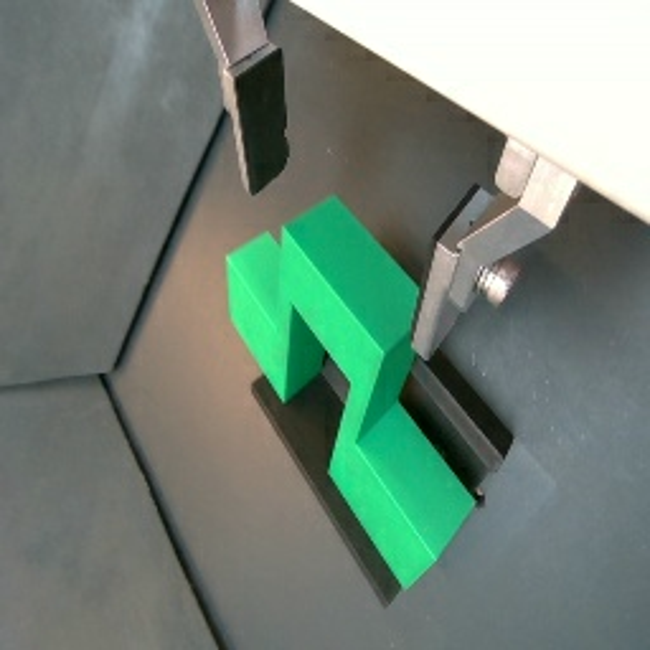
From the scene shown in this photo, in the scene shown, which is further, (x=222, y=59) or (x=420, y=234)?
(x=420, y=234)

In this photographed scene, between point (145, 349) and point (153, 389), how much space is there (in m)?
0.029

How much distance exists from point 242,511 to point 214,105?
0.234 meters

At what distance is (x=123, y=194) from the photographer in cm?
32.2

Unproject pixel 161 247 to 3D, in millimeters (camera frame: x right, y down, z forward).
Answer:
(-134, -49, 338)

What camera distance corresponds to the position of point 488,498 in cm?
20.9

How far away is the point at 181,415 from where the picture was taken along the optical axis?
331 millimetres

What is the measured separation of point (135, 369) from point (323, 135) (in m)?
0.235

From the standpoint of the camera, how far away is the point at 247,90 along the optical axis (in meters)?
0.138

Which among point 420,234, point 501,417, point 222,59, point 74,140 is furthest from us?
point 74,140

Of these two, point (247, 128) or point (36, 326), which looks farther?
point (36, 326)

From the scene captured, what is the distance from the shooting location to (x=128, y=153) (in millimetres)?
312

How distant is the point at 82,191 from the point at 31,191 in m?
0.040

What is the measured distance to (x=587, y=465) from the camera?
18.7 cm

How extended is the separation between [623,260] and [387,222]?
11.9 cm

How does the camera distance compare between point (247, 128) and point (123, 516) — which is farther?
point (123, 516)

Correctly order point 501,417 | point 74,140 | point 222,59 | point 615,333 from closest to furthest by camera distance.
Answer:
point 222,59 < point 615,333 < point 501,417 < point 74,140

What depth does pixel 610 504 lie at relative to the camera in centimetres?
18.2

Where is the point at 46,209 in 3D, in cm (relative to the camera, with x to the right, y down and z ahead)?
(-22.2, -7.1, 32.2)

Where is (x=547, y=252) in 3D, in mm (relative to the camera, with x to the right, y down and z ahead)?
(116, -27, 198)

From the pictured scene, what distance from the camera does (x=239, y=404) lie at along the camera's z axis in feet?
0.982

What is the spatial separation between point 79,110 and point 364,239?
10.19 inches

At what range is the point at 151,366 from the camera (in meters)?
0.353
